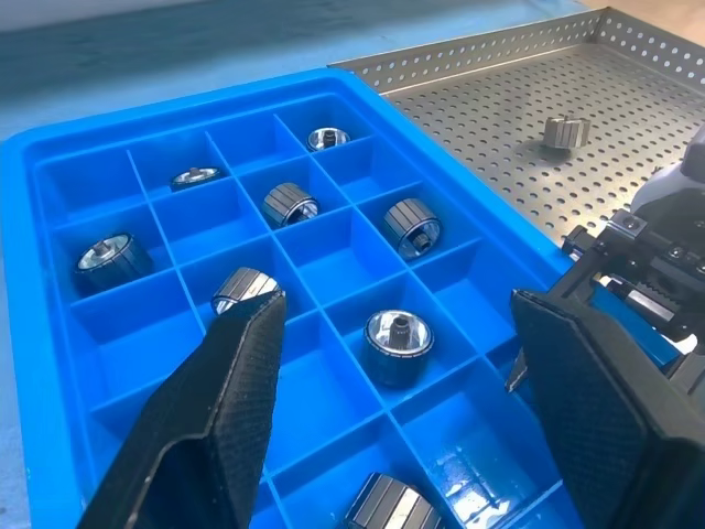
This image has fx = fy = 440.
Looking through the camera, the surface at [451, 165] is about 255 mm away.
Relative to the surface at [138, 352], the surface at [97, 150] is further back by 41 mm.
Out of the surface at [407, 392] and the surface at [191, 382], the one further from the camera is the surface at [407, 392].
